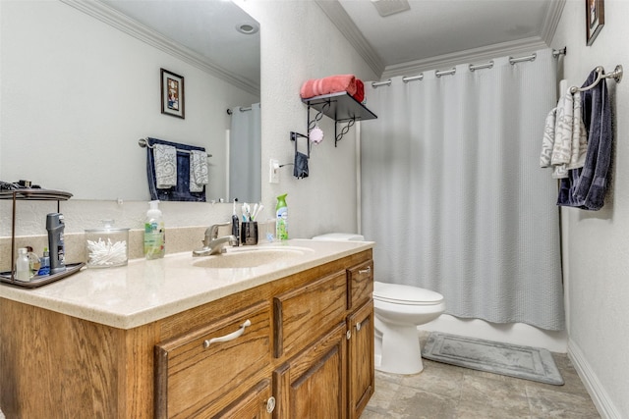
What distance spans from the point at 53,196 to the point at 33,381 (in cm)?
39

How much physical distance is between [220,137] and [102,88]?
18.8 inches

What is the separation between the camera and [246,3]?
156 centimetres

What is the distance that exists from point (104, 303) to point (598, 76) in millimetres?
1943

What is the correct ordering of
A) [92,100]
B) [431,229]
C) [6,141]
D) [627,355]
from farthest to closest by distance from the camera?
[431,229], [627,355], [92,100], [6,141]

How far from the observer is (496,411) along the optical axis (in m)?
1.61

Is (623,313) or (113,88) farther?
(623,313)

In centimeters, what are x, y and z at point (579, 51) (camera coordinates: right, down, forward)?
(148, -88, 188)

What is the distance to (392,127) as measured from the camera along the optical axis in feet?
8.83

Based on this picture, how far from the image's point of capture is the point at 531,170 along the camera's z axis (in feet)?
7.40

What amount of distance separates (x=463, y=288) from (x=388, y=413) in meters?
1.17

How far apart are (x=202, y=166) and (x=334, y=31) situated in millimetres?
1653

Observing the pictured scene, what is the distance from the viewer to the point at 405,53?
2.95m

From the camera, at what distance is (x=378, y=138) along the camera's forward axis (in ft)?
8.98

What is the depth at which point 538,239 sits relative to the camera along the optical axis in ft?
7.32

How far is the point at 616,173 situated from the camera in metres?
1.42

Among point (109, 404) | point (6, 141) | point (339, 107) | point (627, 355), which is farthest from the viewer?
point (339, 107)

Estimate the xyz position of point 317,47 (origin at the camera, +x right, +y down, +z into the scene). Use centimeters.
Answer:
(2, -105, 218)

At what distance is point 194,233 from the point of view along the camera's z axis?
126 centimetres

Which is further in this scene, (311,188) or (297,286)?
(311,188)

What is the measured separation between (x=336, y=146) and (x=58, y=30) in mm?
1786

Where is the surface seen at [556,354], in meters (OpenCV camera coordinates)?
(1.58, 0.95, 2.20)

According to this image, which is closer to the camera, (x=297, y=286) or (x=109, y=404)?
(x=109, y=404)
